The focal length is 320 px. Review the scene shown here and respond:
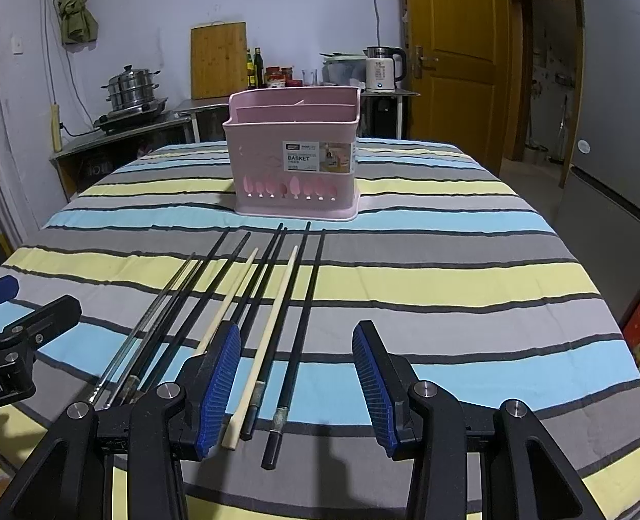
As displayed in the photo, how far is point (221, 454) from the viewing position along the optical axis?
14.4 centimetres

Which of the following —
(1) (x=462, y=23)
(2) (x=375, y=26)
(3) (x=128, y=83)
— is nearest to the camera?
(3) (x=128, y=83)

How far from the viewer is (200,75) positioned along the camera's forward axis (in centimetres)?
143.2

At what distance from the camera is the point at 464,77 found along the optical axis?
1493 millimetres

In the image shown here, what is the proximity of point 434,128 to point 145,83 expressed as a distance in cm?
157.9

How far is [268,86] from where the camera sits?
151.5 cm

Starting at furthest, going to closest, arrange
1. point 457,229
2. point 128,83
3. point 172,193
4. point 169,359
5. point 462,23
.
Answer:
point 462,23 > point 128,83 > point 172,193 > point 457,229 > point 169,359

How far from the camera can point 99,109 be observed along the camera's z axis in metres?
1.35

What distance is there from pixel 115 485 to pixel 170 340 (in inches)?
4.62

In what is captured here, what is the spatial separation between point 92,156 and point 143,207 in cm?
131.8

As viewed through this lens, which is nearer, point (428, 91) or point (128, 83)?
point (128, 83)

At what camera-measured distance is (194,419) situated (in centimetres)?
6.6

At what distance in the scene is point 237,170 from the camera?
0.34 m

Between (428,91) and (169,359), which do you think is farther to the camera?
(428,91)

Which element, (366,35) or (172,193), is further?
(366,35)

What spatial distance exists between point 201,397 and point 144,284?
0.763 ft

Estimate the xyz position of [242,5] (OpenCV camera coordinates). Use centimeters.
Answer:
(-39.7, -141.3, 128.8)

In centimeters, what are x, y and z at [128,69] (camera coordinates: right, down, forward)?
(-91.1, -92.8, 111.4)

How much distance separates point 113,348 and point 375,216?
29.3 centimetres

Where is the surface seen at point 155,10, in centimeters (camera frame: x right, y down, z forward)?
(-87.6, -138.7, 115.4)

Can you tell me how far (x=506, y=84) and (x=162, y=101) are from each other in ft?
6.79

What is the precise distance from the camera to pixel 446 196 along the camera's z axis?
1.275 ft

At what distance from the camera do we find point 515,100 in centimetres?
245.0
